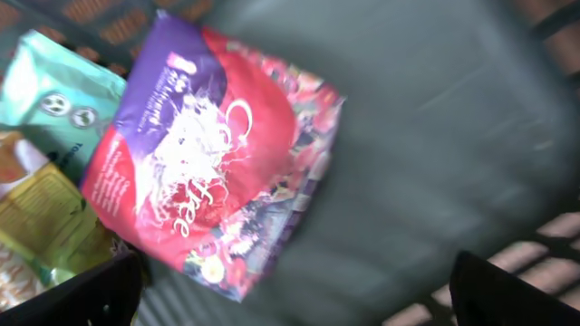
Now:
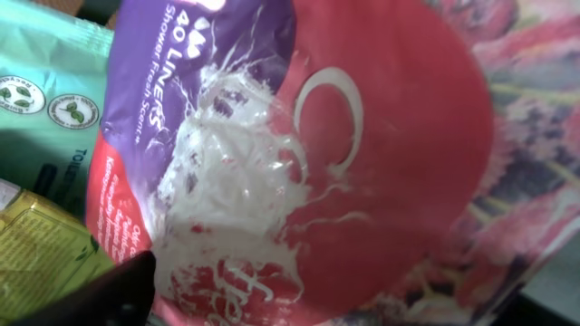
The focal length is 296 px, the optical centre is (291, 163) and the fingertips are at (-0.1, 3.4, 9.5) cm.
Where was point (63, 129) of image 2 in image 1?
[74, 128]
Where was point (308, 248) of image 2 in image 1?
[230, 172]
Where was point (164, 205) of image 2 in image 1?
[158, 159]
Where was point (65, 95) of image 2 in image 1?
[83, 107]
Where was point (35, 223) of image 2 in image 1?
[51, 183]
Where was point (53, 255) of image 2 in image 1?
[57, 208]
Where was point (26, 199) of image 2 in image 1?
[51, 166]
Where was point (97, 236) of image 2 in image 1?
[91, 195]
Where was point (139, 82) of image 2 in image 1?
[144, 101]
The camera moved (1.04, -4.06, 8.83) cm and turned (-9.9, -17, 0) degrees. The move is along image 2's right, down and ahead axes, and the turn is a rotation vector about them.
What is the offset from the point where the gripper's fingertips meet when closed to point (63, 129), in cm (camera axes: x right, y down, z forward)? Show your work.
Same point in image 1: (74, 128)
Lens distortion: small
Without the rotation = (74, 128) rotated by (9.9, 17, 0) degrees = (183, 84)
Parallax in x = 183 - 63 = 120 px
Pixels from centre = 183 - 291 = -108 px
Depth = (focal length * move right - pixels from centre * move ahead) / parallax = (296 * 1.04 - (-108) * 8.83) / 120 = (307.84 - (-953.64)) / 120 = 1261.48 / 120 = 10.5 cm
Right of the camera = (x - centre x) * depth / focal length = (63 - 291) * 10.5 / 296 = -8.1 cm
Down from the camera = (y - centre y) * depth / focal length = (129 - 163) * 10.5 / 296 = -1.2 cm
Offset = (right, down, depth) - fingertips = (-8.1, -1.2, 10.5) - (-0.1, 3.4, 9.5) = (-8.0, -4.6, 1.0) cm
Between the fingers? no
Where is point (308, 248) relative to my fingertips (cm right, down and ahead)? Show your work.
Same point in image 1: (230, 172)
Lens distortion: small
Without the rotation = (230, 172) rotated by (9.9, 17, 0) degrees = (319, 120)
Parallax in y = 120 - 248 = -128 px
Pixels from centre = 120 - 163 = -43 px
Depth = (focal length * move down - pixels from centre * move ahead) / parallax = (296 * (-4.06) - (-43) * 8.83) / (-128) = (-1201.76 - (-379.69)) / (-128) = -822.07 / (-128) = 6.4 cm
Right of the camera = (x - centre x) * depth / focal length = (308 - 291) * 6.4 / 296 = 0.4 cm
Down from the camera = (y - centre y) * depth / focal length = (248 - 163) * 6.4 / 296 = 1.8 cm
Offset = (right, down, depth) - fingertips = (0.4, 1.8, 6.4) - (-0.1, 3.4, 9.5) = (0.5, -1.6, -3.1) cm
Between the fingers? no
